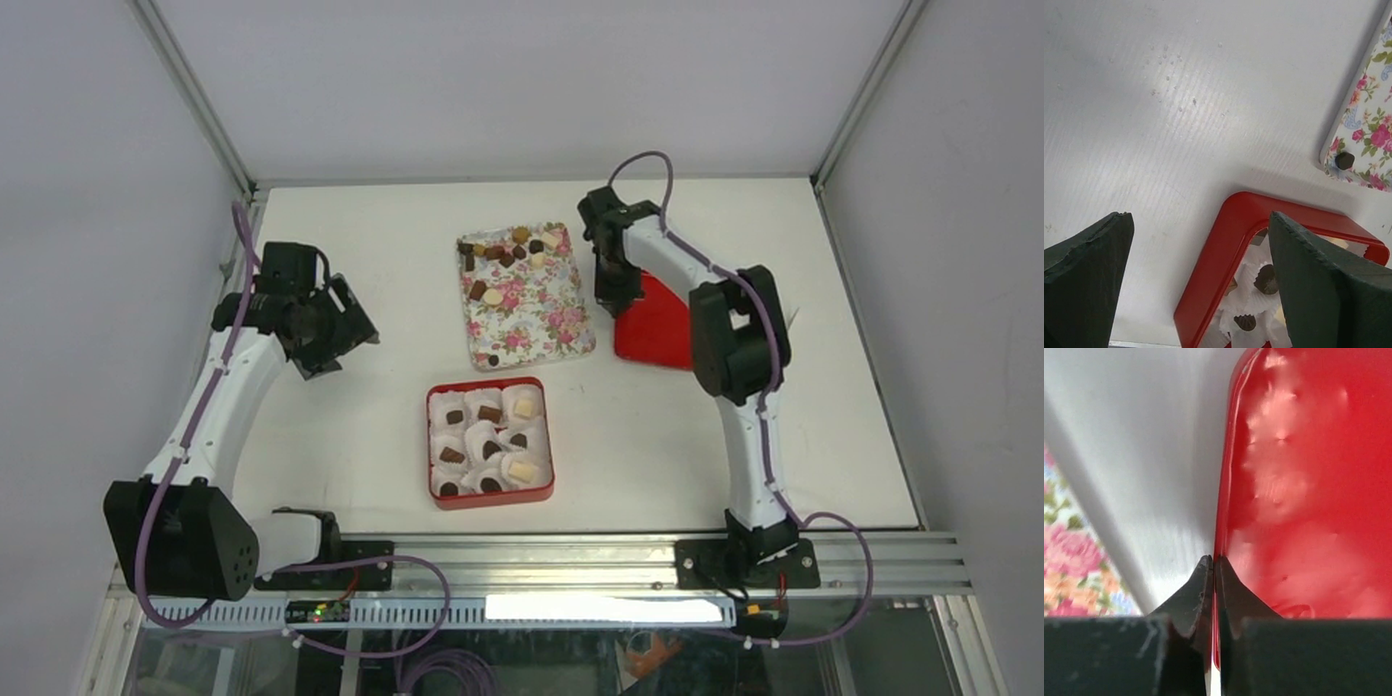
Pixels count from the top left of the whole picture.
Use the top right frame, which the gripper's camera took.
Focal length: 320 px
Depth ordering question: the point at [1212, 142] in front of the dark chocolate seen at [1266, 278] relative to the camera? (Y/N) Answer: Y
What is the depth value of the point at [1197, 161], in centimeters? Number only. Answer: 28.6
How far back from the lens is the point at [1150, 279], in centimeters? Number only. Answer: 32.3
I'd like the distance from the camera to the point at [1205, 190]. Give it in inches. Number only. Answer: 11.9
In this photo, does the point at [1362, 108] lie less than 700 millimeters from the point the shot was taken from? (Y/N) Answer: Y
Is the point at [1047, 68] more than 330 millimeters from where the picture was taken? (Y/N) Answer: N
